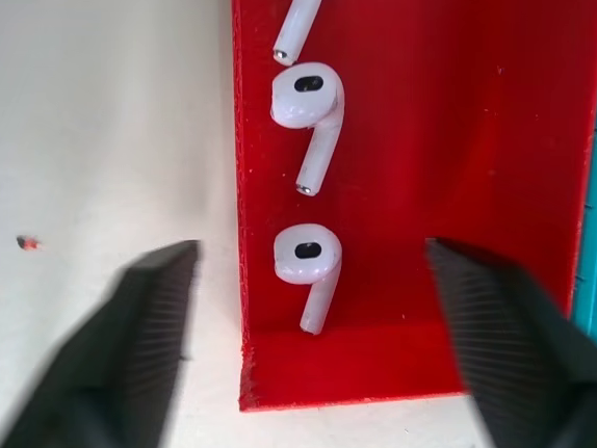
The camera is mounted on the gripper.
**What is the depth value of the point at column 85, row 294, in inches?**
4.8in

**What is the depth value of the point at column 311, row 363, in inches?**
4.4in

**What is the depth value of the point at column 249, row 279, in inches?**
4.7in

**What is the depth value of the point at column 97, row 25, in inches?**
4.3in

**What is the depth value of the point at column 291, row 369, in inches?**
4.3in

